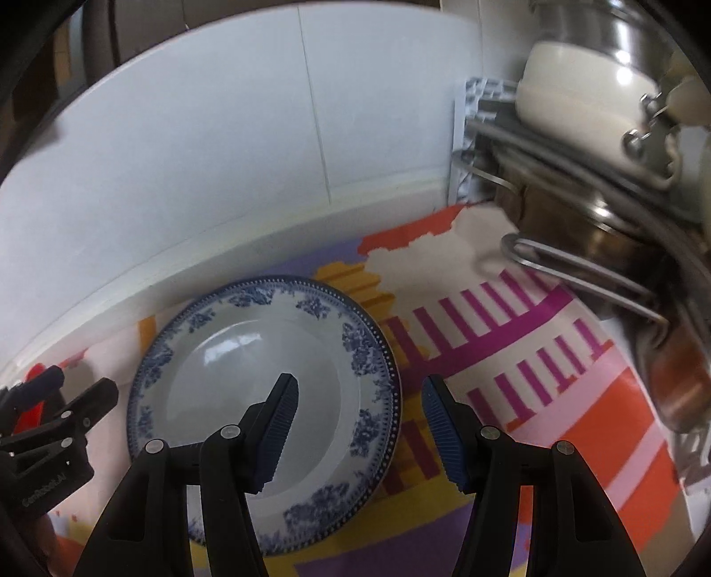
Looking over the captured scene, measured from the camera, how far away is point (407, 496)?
124mm

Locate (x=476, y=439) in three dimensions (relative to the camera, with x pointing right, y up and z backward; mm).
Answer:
(36, -41, -72)

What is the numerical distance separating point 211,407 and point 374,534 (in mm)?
134

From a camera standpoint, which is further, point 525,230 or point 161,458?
point 525,230

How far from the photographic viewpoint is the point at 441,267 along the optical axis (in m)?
0.239

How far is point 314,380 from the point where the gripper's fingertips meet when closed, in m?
0.055

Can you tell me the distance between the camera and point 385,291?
224 mm

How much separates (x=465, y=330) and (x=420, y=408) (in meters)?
0.070

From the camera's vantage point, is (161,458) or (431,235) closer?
(161,458)

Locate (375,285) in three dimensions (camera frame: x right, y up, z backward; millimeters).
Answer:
(13, 16, -229)

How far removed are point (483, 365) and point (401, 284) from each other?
0.095 meters

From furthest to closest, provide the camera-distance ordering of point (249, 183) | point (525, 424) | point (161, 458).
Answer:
1. point (249, 183)
2. point (525, 424)
3. point (161, 458)

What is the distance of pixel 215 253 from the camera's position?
0.714 feet

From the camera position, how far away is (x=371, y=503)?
0.123 m

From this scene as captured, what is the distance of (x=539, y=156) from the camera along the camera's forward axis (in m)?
0.147

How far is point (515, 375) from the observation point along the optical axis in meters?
0.166

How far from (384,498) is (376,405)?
0.186 ft

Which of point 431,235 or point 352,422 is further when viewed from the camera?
point 431,235

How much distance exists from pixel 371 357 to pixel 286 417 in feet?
0.278

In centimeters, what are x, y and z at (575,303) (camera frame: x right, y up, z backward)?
(17.3, 0.1, -17.0)

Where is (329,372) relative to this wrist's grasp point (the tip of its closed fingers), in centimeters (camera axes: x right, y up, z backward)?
(-2.1, -0.8, -4.6)

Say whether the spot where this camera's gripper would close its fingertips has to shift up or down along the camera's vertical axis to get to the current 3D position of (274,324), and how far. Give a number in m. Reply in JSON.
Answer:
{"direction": "up", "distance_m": 0.022}

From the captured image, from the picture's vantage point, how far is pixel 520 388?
159 mm

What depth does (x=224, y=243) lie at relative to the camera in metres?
0.219

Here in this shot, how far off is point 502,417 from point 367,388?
0.297 ft

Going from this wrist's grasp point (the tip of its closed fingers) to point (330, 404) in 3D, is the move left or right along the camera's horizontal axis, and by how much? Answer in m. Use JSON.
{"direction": "left", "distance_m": 0.019}

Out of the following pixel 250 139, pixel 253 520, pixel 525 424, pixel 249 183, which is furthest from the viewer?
pixel 249 183
